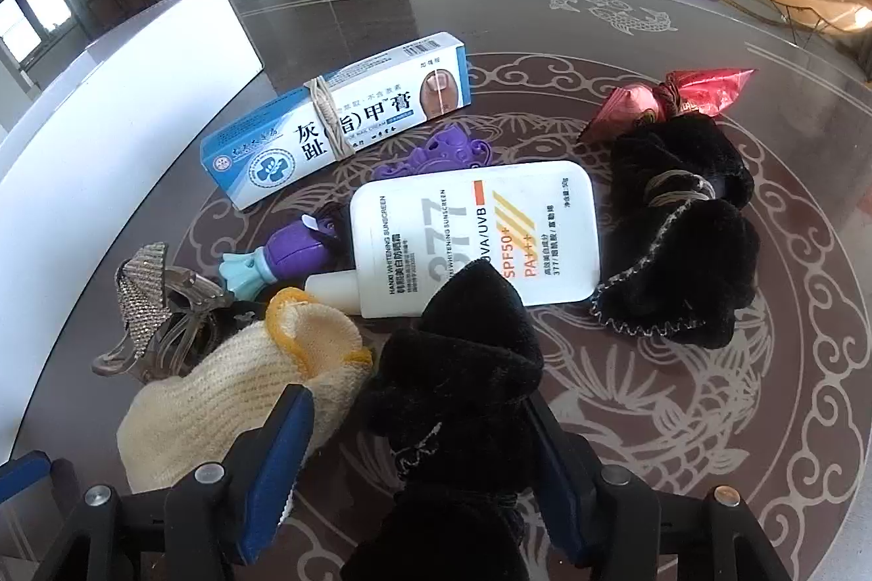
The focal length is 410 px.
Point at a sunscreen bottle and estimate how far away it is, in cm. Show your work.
Position in the image: (469, 240)
Opposite edges: (353, 250), (599, 228)
Size in pixels = sqrt((599 - 353)^2 + (250 - 228)^2) = 247 px
Actual size: about 8.7 cm
Distance from the camera = focal length * actual size / size in pixels = 410 * 8.7 / 247 = 14.4 cm
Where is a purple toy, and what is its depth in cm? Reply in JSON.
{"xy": [298, 250], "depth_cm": 15.6}
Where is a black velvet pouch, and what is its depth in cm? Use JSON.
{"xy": [449, 424], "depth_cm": 9.6}
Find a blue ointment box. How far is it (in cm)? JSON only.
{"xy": [337, 122], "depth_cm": 18.4}
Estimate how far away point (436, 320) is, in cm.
10.9
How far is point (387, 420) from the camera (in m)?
0.099
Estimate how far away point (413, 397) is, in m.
0.098
